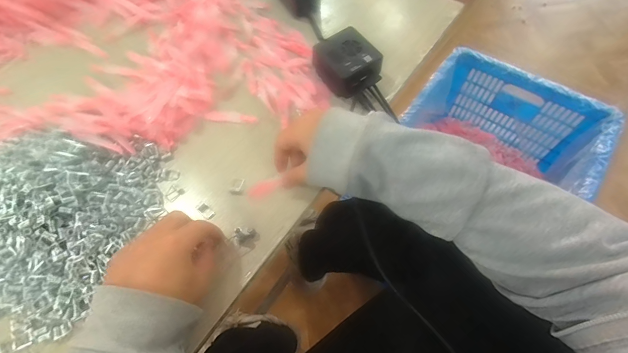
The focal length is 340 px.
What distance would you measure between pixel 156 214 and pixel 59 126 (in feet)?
0.695

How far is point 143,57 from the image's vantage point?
0.556m

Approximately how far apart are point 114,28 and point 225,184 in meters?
0.395

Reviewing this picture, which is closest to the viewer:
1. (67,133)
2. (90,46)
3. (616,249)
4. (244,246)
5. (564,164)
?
(616,249)

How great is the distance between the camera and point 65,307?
1.203ft

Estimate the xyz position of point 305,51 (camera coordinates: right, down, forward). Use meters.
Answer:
(-0.014, -0.203, 0.546)

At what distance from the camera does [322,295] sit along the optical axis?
3.539 ft

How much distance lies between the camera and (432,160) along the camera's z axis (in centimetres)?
31.6

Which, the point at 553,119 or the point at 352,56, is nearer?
the point at 352,56

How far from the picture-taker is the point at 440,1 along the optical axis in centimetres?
59.9

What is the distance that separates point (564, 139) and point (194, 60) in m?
1.152

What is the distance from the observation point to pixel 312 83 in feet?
1.648

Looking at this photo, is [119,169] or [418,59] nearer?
[119,169]

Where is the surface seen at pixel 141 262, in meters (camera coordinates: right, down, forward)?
(-0.153, 0.076, 0.298)

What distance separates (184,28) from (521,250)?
1.928 ft

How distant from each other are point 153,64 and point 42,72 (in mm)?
200

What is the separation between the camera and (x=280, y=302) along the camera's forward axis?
106.3 cm

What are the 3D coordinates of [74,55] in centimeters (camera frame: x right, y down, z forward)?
(-41.2, -20.8, 58.1)

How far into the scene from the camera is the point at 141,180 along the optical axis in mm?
441

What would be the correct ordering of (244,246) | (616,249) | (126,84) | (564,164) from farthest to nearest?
1. (564,164)
2. (126,84)
3. (244,246)
4. (616,249)

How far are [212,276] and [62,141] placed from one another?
28.1 centimetres

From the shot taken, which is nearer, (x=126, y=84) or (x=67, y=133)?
(x=67, y=133)

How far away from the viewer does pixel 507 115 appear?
3.772 feet
